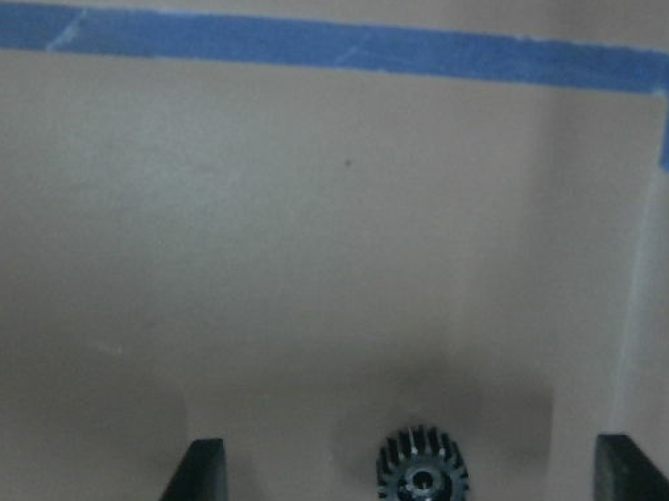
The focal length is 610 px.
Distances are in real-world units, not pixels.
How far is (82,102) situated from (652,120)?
5.10 inches

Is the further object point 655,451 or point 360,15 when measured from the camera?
point 655,451

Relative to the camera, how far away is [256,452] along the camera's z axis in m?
0.156

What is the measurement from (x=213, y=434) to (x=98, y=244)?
0.054 meters

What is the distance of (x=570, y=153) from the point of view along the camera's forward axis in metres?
0.139

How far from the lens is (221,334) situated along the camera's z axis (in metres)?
0.150

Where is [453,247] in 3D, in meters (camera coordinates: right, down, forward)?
(0.028, -0.001, 0.144)

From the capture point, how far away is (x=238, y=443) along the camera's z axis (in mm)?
156

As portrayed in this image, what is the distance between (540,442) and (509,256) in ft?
0.161

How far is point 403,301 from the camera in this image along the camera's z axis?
0.147 m

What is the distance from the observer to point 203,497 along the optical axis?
0.423 feet

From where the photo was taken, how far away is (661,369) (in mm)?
149

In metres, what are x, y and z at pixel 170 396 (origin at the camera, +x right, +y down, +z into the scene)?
(-0.040, 0.036, 0.153)

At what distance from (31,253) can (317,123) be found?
0.074 metres

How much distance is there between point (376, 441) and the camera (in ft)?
0.508

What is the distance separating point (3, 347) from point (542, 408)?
133mm

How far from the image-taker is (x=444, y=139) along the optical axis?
0.455 feet

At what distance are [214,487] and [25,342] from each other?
0.058m

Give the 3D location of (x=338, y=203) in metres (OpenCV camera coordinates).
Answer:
(0.001, -0.011, 0.142)

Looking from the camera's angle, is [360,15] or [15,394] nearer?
[360,15]
